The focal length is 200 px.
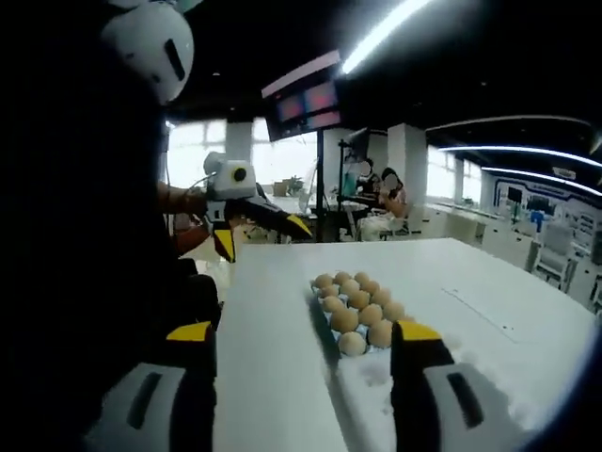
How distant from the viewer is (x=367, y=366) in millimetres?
211

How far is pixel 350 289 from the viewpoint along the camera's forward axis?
0.386 m

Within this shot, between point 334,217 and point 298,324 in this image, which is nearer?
point 298,324

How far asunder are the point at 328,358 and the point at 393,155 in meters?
4.834

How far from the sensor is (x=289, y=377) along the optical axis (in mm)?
225

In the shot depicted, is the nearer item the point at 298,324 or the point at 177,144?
the point at 298,324

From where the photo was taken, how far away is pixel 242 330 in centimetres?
31.4

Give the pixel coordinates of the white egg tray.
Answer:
[370,397]

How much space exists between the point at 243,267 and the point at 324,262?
262 millimetres

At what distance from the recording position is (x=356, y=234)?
92.58 inches

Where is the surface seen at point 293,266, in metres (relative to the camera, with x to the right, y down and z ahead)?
(-0.033, 0.104, 0.608)

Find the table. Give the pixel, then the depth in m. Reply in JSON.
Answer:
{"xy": [273, 320], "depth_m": 0.352}

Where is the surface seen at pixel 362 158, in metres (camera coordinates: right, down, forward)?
(0.574, -0.717, 1.767)

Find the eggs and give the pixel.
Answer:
[357,307]

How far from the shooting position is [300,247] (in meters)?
0.786

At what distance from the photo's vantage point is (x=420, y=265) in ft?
2.020

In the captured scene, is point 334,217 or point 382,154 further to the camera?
point 382,154

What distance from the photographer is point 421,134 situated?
3.637m

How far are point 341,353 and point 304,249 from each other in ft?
1.779

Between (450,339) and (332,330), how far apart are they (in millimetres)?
223
